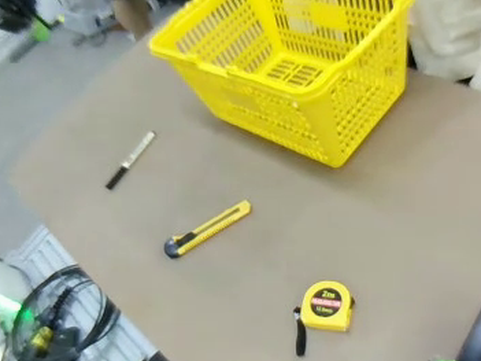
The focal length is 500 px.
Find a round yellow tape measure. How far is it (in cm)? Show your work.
Location: (328, 302)
Endpoints: (298, 325), (351, 296)
Size in the image = √((351 − 298)² + (325 − 296)²) = 60 px
True size ≈ 7.3 cm
Distance = focal length × true size / size in the image = 500 × 7.3 / 60 = 60.8 cm
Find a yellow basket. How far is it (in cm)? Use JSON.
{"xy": [291, 51], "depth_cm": 89.2}
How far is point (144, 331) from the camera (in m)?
0.668
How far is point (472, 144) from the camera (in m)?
0.672
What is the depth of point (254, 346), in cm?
60.6
